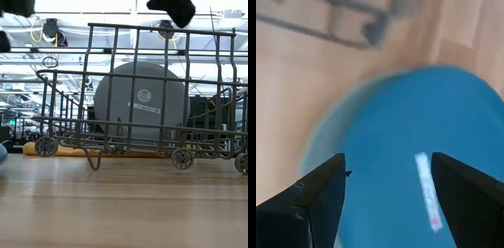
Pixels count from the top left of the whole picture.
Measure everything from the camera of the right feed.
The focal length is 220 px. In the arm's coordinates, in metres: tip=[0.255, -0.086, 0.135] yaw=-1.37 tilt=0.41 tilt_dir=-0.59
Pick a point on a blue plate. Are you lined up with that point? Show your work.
Blue plate: pixel (443, 124)
Going straight down, the gripper lands at: (347, 140)
Error right in the picture ≈ 0.107 m
Error up in the picture ≈ 0.013 m
Picture right, in the arm's axes = (cos(yaw), sin(yaw)) = (cos(-1.37), sin(-1.37)) = (0.199, -0.980)
Picture up, in the arm's axes = (-sin(yaw), cos(yaw)) = (0.980, 0.199)
Move = error right · picture right + error up · picture up = 0.107 · (0.199, -0.980) + 0.013 · (0.980, 0.199) = (0.034, -0.102) m
New position = tip + move = (0.255, -0.086) + (0.034, -0.102) = (0.289, -0.188) m
Length of the move = √(0.034² + (-0.102)²) = 0.108 m
Lined up (within 0.02 m)? 0.108 ≥ 0.02, so no
